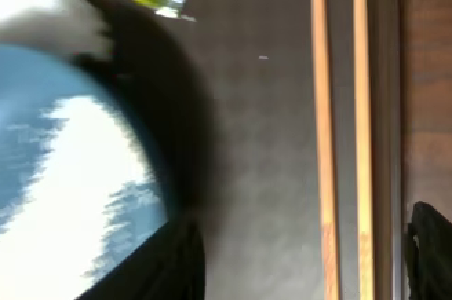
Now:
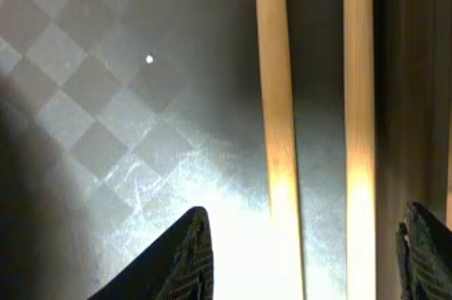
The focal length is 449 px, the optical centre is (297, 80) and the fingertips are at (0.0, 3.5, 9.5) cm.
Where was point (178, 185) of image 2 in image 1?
[273, 121]
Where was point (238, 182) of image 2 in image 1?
[302, 119]
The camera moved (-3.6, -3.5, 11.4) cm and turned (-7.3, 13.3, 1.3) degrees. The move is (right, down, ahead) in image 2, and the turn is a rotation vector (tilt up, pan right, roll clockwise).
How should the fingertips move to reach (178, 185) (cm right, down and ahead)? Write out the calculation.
In image 1: (273, 121)
Lens distortion: small
With the camera's turn undone = (273, 121) rotated by (7.3, -13.3, -1.3) degrees = (166, 66)
Disparity in y = 66 − 185 = -119 px
Pixels from centre = 66 − 80 = -14 px
Depth = (focal length × move down − pixels from centre × move ahead) / disparity = (449 × (-3.5) − (-14) × 11.4) / (-119) = (-1571.5 − (-159.6)) / (-119) = -1411.9 / (-119) = 11.9 cm
Right of the camera = (x − centre x) × depth / focal length = (178 − 297) × 11.9 / 449 = -3.2 cm
Down from the camera = (y − centre y) × depth / focal length = (185 − 80) × 11.9 / 449 = 2.8 cm
From the fingertips = (right, down, depth) − fingertips = (-3.2, 2.8, 11.9) − (0.0, 3.5, 9.5) = (-3.2, -0.7, 2.4) cm
Between the fingers? no
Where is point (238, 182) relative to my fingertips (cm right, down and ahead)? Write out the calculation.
In image 1: (302, 119)
Lens distortion: small
With the camera's turn undone = (302, 119) rotated by (7.3, -13.3, -1.3) degrees = (196, 63)
Disparity in y = 63 − 182 = -119 px
Pixels from centre = 63 − 80 = -17 px
Depth = (focal length × move down − pixels from centre × move ahead) / disparity = (449 × (-3.5) − (-17) × 11.4) / (-119) = (-1571.5 − (-193.8)) / (-119) = -1377.7 / (-119) = 11.6 cm
Right of the camera = (x − centre x) × depth / focal length = (238 − 297) × 11.6 / 449 = -1.5 cm
Down from the camera = (y − centre y) × depth / focal length = (182 − 80) × 11.6 / 449 = 2.6 cm
From the fingertips = (right, down, depth) − fingertips = (-1.5, 2.6, 11.6) − (0.0, 3.5, 9.5) = (-1.5, -0.9, 2.1) cm
Between the fingers? no
